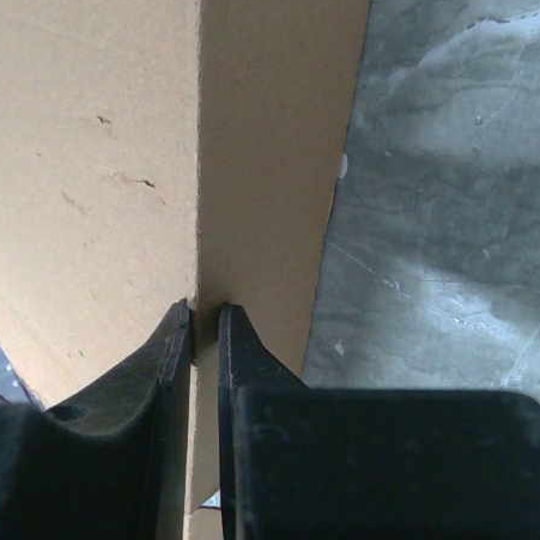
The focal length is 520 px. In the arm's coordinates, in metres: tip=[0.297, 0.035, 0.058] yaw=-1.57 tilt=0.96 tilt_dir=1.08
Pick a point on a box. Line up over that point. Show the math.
Box: at (64, 145)
Where the gripper would land: (275, 287)
Gap right in the picture ≈ -0.070 m
Gap up in the picture ≈ 0.036 m
Picture right, in the arm's axes = (cos(yaw), sin(yaw)) = (cos(-1.57), sin(-1.57)) = (0.001, -1.000)
Picture up, in the arm's axes = (-sin(yaw), cos(yaw)) = (1.000, 0.001)
Move = gap right × picture right + gap up × picture up = -0.070 × (0.001, -1.000) + 0.036 × (1.000, 0.001) = (0.036, 0.070) m
Target = tip + move = (0.297, 0.035) + (0.036, 0.070) = (0.333, 0.105) m
Distance to move = √(0.036² + 0.070²) = 0.079 m
Lined up already (within 0.02 m)? 0.079 ≥ 0.02, so no
